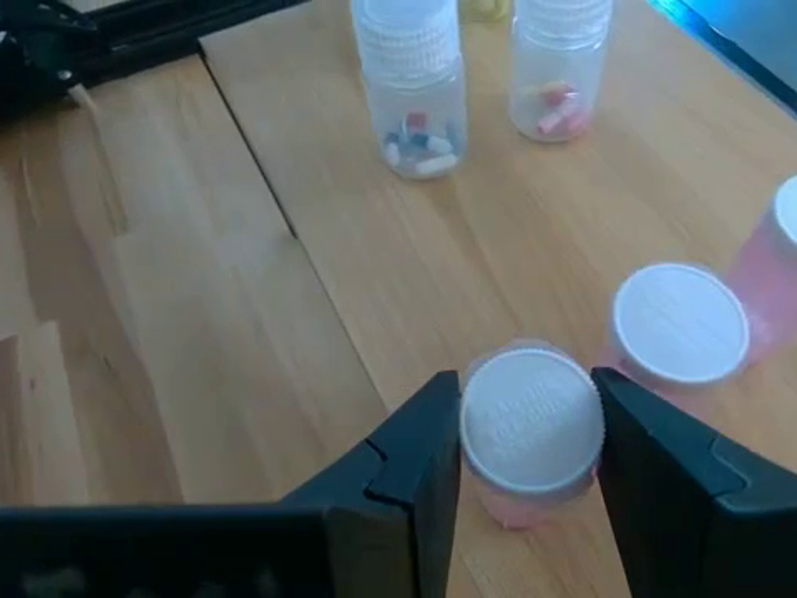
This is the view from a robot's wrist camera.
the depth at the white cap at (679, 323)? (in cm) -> 10
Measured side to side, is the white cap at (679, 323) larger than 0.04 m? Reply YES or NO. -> NO
